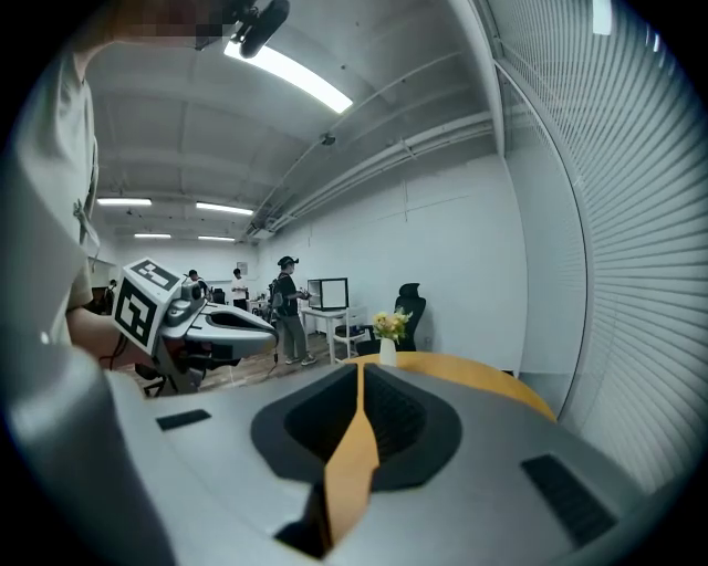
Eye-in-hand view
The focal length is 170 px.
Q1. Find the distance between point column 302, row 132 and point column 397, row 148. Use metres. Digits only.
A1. 1.73

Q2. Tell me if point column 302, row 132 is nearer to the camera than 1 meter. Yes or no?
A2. no

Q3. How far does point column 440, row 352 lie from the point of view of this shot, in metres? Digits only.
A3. 1.99

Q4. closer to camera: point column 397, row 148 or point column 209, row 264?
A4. point column 397, row 148

